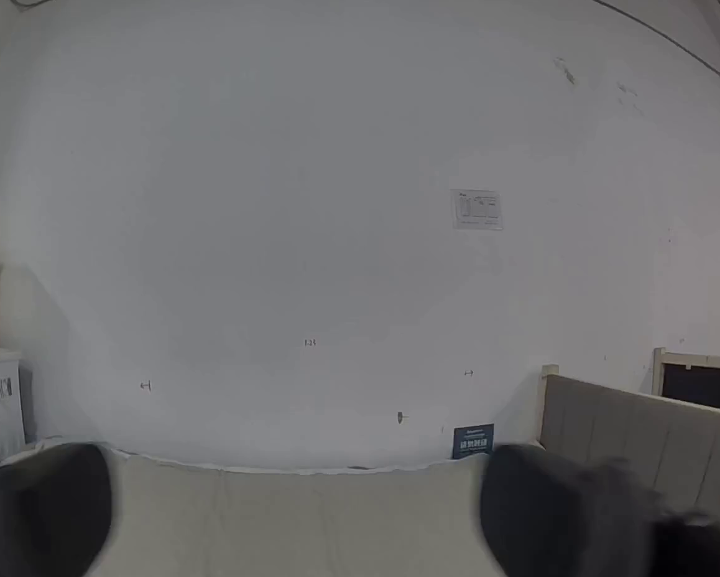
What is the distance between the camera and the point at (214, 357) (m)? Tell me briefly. The camera sees the point at (214, 357) at a depth of 1.215 m.
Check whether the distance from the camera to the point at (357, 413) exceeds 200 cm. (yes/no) no
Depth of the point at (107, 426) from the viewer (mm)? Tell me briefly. From the lens, the point at (107, 426) is about 1126 mm away.
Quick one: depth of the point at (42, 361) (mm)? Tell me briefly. Looking through the camera, the point at (42, 361) is about 1098 mm away.
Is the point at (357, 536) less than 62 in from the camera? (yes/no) yes
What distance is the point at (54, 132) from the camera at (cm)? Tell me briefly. Seen from the camera, the point at (54, 132) lies at a depth of 115.5 cm.
